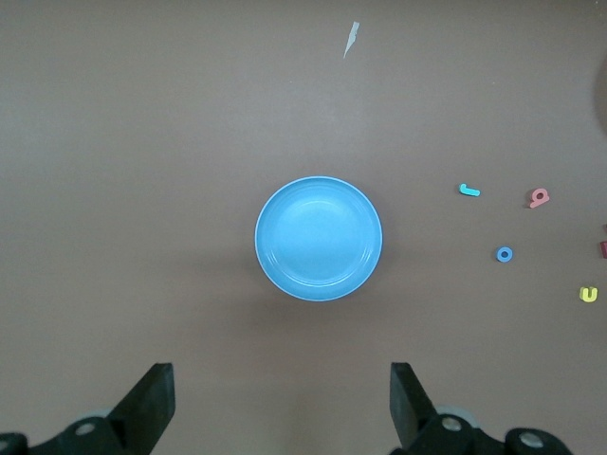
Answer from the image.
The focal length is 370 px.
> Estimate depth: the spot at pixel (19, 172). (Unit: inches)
23.0 in or so.
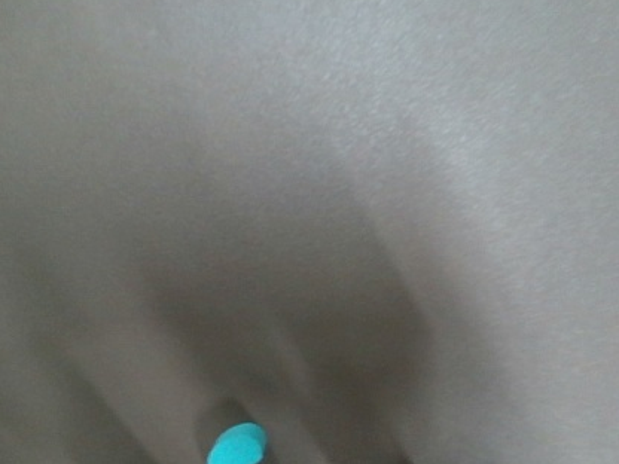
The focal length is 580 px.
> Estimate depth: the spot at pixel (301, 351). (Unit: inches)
5.6 in or so.
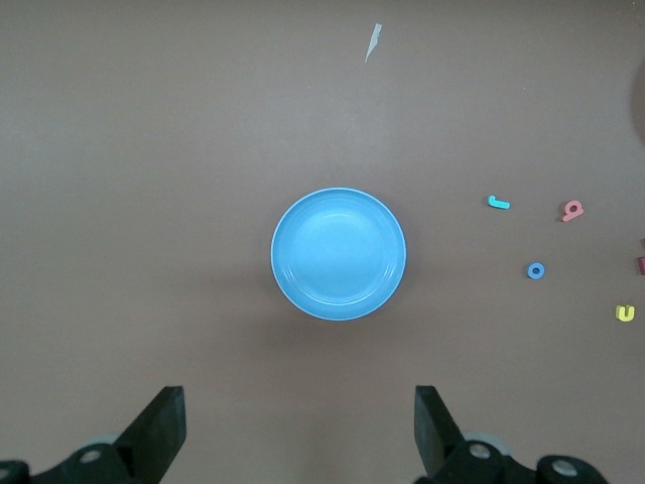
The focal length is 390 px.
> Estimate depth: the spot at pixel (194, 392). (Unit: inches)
24.9 in or so.
